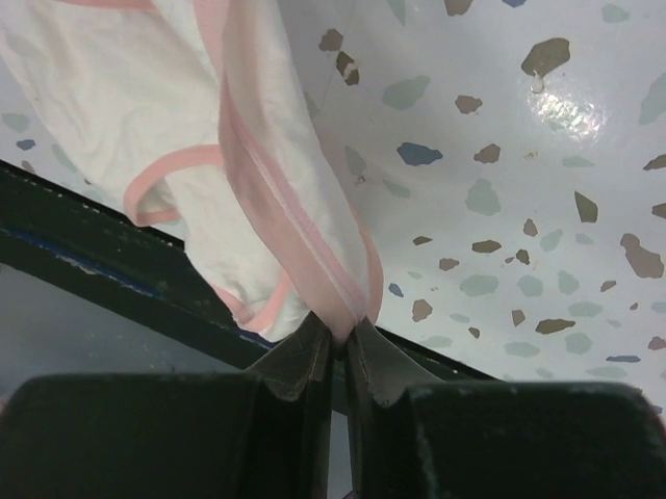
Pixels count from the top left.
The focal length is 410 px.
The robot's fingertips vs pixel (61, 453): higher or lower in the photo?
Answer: higher
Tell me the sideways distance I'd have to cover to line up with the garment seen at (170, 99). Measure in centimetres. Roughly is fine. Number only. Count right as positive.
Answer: -7
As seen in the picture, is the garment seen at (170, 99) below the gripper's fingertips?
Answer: no
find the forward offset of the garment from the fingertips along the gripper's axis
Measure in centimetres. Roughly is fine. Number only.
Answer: 8
